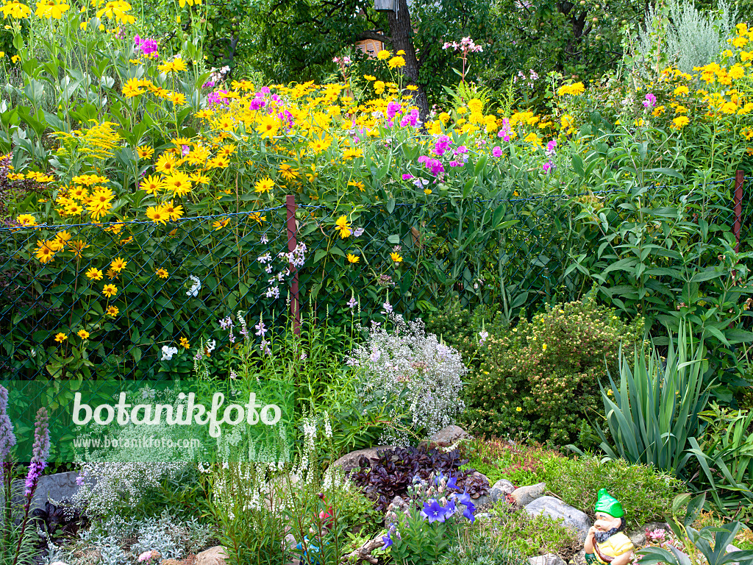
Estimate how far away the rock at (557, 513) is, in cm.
228.7
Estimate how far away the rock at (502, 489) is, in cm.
247.1
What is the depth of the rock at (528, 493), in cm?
242.8
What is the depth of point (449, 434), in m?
2.90
